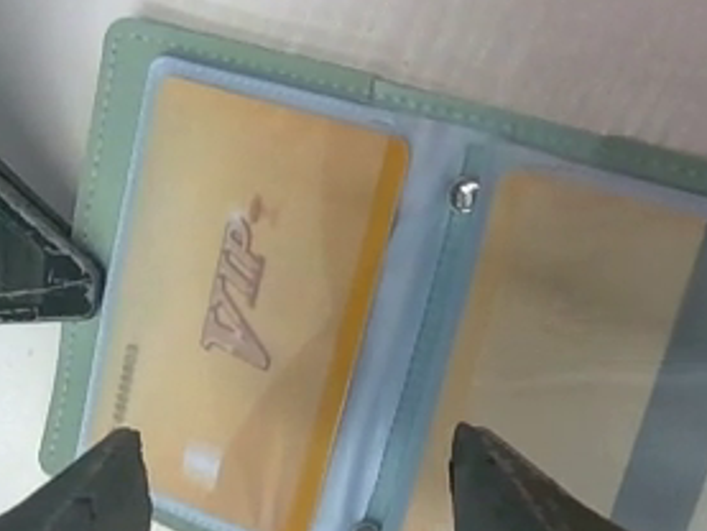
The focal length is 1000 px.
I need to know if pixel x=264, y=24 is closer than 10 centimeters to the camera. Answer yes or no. no
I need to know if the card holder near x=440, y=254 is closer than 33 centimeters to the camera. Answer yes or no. yes
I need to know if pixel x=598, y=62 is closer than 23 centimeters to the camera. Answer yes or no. yes
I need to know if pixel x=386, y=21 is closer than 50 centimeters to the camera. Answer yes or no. yes
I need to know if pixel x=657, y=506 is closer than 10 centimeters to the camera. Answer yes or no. no
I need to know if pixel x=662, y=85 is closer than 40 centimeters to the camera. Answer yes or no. yes
